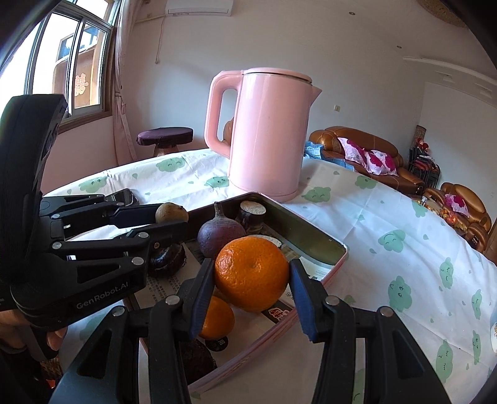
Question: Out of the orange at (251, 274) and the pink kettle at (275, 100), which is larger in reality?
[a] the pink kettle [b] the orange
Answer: a

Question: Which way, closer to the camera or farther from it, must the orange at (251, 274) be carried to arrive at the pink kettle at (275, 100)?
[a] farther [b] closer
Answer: a

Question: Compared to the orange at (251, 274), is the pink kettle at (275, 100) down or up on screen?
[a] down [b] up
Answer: b

